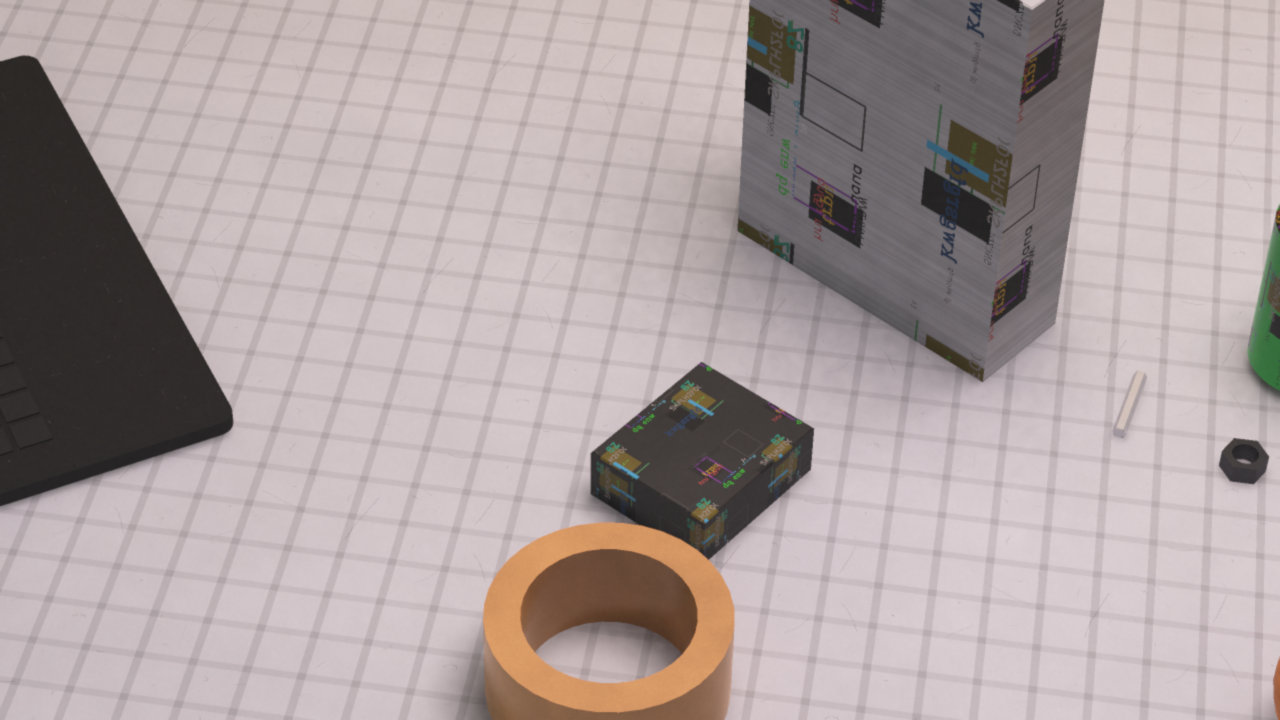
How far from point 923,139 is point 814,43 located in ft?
0.232

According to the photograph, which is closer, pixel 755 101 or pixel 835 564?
pixel 835 564

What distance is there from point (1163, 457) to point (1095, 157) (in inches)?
8.65

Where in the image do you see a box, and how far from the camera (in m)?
(702, 460), 1.393 m

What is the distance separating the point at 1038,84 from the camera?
1.358 m

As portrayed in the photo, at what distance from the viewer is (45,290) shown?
1.493 meters

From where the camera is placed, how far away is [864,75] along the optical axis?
1.418 metres

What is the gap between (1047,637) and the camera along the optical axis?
4.456ft

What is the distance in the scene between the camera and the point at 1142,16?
1686 mm

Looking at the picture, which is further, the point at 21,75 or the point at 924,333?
the point at 21,75

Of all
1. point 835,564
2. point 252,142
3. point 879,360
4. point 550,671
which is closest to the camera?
point 550,671

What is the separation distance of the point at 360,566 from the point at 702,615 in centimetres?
17.5

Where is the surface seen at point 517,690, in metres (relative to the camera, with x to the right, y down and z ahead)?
(-0.051, 0.139, 1.276)

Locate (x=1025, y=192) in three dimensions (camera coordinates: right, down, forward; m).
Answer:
(0.178, -0.077, 1.404)

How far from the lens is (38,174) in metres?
1.556

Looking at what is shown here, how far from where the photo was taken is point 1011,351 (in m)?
1.481

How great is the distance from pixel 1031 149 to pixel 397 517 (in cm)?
33.6

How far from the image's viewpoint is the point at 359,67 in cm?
164.2
